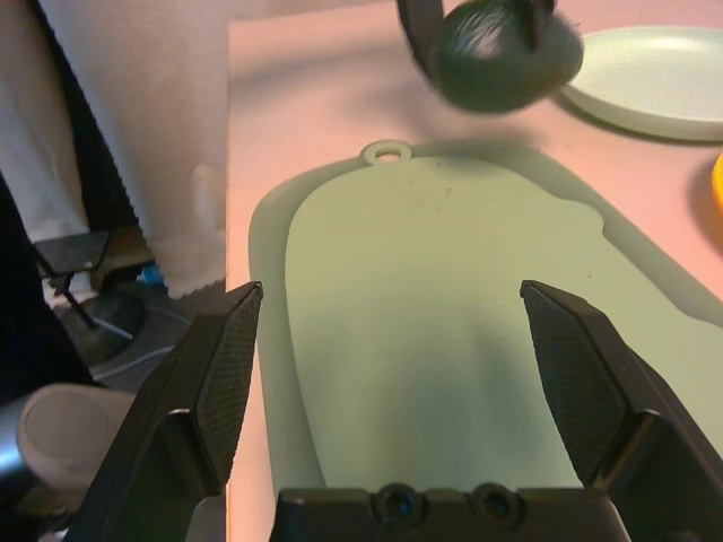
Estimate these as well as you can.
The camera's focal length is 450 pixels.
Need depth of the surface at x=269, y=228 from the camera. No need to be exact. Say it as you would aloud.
twenty-eight centimetres
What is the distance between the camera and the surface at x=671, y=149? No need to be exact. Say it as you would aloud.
thirty-one centimetres
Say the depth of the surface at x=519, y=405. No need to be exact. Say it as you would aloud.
nineteen centimetres
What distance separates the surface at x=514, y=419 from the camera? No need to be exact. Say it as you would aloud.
eighteen centimetres
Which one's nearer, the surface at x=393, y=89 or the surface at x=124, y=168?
the surface at x=393, y=89
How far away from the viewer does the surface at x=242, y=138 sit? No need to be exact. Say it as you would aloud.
thirty-seven centimetres
